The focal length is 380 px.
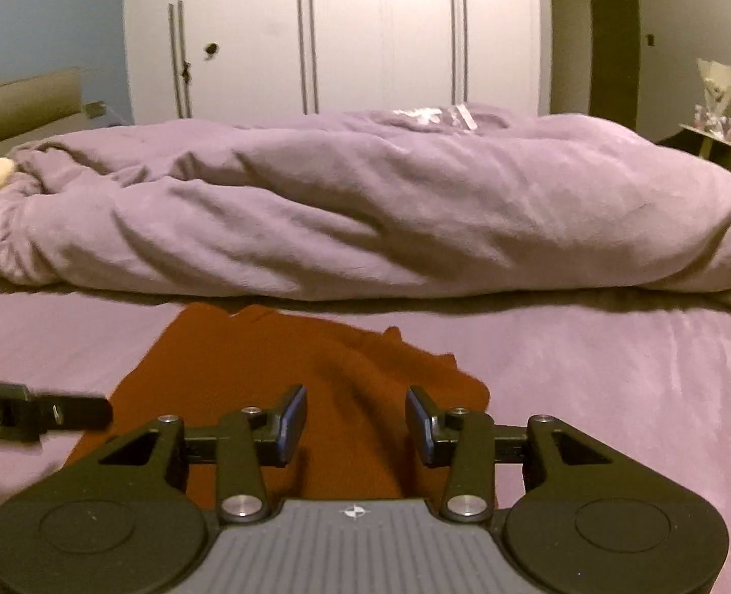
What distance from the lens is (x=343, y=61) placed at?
68.44 inches

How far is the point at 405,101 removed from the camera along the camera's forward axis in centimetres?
182.3

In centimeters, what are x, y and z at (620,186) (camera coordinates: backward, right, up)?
(-30.4, 25.3, 11.0)

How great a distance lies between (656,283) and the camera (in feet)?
1.075

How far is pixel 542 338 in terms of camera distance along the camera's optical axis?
300 mm

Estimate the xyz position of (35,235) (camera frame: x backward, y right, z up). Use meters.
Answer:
(-0.407, -0.496, 0.098)

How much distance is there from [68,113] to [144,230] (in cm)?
160.4

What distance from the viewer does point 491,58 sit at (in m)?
1.624

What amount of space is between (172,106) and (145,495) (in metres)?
2.489

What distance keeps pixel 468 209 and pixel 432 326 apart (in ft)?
0.351

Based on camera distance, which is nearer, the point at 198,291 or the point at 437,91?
the point at 198,291

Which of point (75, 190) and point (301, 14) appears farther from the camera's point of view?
point (301, 14)

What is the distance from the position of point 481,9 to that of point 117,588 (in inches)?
86.37

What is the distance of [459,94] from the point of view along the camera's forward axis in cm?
176.2

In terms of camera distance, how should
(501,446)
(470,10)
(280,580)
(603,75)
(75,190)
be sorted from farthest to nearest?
1. (603,75)
2. (470,10)
3. (75,190)
4. (501,446)
5. (280,580)

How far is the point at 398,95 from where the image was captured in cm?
180.9

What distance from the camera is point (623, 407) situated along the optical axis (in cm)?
23.0

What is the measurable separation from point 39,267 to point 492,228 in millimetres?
617

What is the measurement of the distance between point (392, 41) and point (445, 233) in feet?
6.043

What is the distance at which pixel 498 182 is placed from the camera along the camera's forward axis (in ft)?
1.039

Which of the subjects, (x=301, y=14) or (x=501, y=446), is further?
(x=301, y=14)

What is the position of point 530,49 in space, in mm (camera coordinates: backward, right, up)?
(-1554, 874, 1304)

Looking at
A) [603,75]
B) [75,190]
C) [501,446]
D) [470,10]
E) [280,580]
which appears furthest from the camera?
[603,75]
